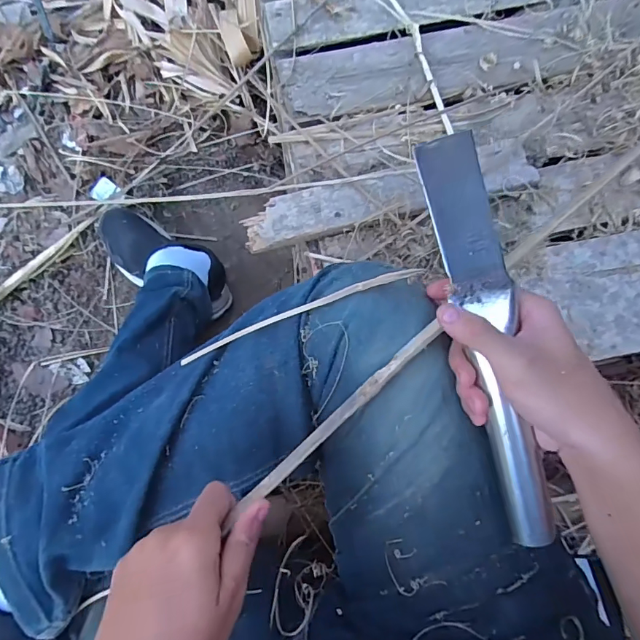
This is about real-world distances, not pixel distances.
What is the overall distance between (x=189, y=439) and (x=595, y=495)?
0.924ft

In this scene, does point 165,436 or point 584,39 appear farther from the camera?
point 584,39

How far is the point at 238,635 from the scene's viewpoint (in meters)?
0.410

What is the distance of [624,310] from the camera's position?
0.440m

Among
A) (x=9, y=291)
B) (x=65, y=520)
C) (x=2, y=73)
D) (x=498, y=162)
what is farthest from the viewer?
(x=2, y=73)

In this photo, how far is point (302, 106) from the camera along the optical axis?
0.511 meters

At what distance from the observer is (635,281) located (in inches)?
17.60

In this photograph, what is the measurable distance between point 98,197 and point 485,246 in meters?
0.772

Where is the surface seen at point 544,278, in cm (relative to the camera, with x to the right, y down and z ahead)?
(22.2, -4.1, 45.0)

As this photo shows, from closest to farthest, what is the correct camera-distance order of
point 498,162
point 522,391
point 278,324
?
point 522,391, point 278,324, point 498,162

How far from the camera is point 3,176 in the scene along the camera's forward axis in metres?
0.848

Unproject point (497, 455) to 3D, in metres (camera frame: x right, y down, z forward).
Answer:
(0.119, 0.091, 0.306)

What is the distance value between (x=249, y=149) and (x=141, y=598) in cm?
78.2

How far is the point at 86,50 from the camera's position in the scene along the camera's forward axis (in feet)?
2.953

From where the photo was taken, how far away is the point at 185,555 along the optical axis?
0.830 ft

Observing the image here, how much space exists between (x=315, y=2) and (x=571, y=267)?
43.0 centimetres

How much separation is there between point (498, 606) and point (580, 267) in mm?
315

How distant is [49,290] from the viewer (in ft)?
2.630

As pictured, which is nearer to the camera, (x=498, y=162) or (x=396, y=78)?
(x=498, y=162)

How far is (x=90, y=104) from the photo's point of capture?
0.871 metres

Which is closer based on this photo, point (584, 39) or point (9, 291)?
point (584, 39)

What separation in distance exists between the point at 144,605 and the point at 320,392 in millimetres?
163

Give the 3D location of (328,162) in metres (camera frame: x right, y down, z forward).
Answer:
(0.009, -0.170, 0.490)
